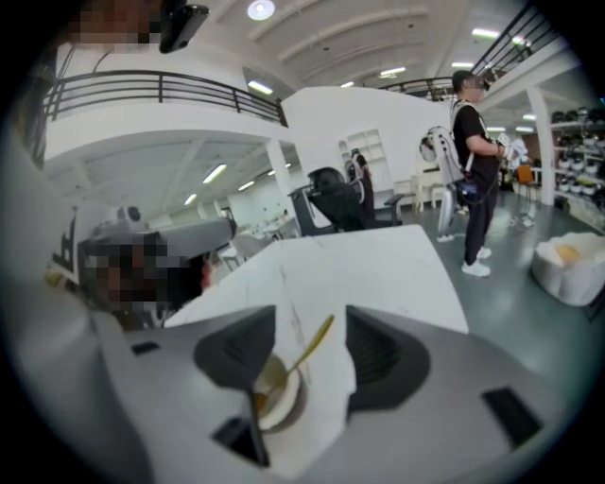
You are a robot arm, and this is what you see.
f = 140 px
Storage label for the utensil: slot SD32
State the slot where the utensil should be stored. SD32
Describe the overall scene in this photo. A fisheye view from a gripper shows its grey and black jaws over a white table, with a small bowl and a gold-coloured utensil between them. Beyond the table is a large white indoor space with chairs, shelves and railed upper levels. People in dark clothes stand in the background, and some areas of the picture are pixelated.
How far away from the viewer does the point at (331, 201) sit? Tell me briefly. Looks like 0.96 m.
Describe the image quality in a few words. Fisheye distortion, slightly soft, dark corners
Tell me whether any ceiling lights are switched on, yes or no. Yes, several are on
Let me know how far beyond pixel (429, 218) pixel (378, 148) sits along the viewing direction. Answer in a sentence. The gap is 0.42 m.
